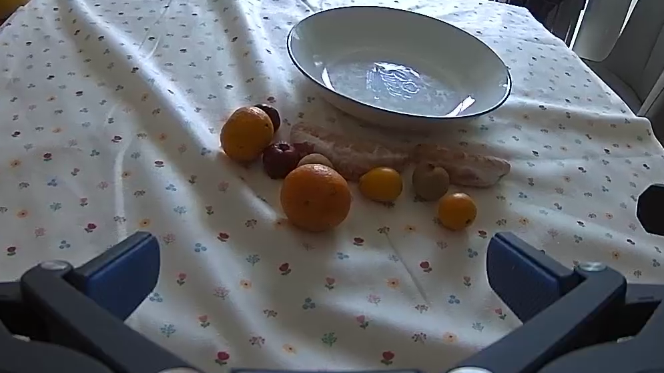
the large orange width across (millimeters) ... 44
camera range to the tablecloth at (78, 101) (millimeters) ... 390
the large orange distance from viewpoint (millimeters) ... 299
